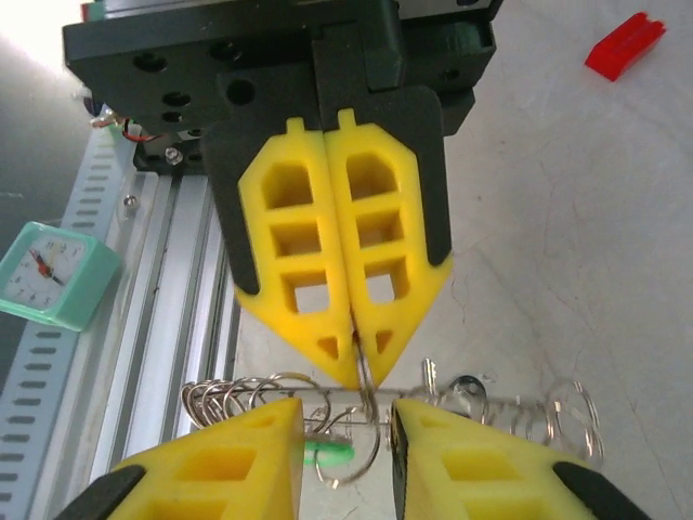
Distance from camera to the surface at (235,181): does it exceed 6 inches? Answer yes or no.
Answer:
No
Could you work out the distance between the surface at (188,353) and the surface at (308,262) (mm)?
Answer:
Roughly 222 millimetres
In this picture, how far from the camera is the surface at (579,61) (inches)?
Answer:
Roughly 15.2 inches
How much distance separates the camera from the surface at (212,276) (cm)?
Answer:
Roughly 30.9 centimetres
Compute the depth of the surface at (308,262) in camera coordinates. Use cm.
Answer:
Roughly 9.6 centimetres
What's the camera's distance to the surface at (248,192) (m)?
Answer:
Roughly 0.093 metres
